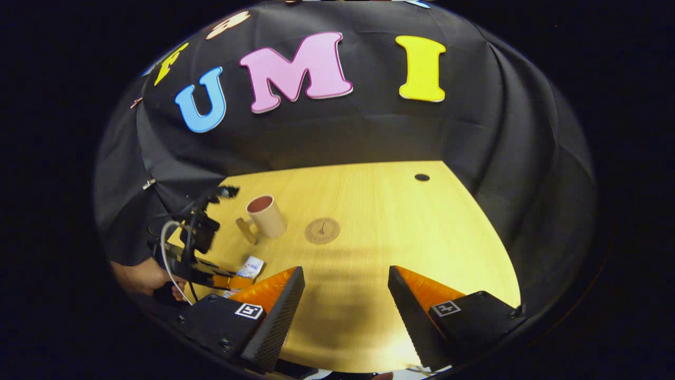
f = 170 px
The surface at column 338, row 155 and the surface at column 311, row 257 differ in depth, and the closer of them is the surface at column 311, row 257.
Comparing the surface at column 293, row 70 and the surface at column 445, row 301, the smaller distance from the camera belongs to the surface at column 445, row 301.
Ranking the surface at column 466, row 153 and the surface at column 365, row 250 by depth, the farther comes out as the surface at column 466, row 153.
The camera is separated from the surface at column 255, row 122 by 538mm.
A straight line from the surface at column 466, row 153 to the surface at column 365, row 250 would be 641mm long.
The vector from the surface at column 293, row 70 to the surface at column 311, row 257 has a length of 617mm.
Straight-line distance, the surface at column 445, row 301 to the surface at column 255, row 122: 723mm.
